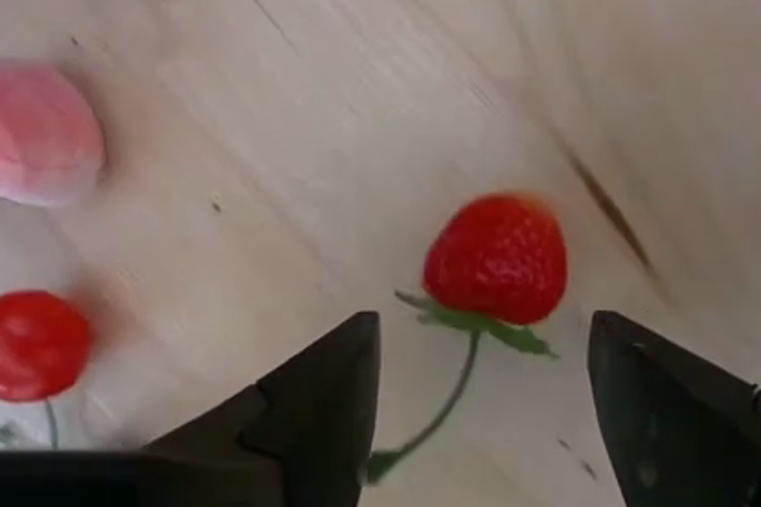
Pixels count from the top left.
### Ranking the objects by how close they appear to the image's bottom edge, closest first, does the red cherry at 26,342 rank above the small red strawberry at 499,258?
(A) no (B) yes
B

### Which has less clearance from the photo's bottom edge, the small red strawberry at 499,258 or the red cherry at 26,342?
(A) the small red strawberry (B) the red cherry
B

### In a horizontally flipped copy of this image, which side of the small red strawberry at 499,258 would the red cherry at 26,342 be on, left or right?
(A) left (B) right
B

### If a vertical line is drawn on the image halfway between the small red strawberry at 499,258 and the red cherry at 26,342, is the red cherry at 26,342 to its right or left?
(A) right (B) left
B

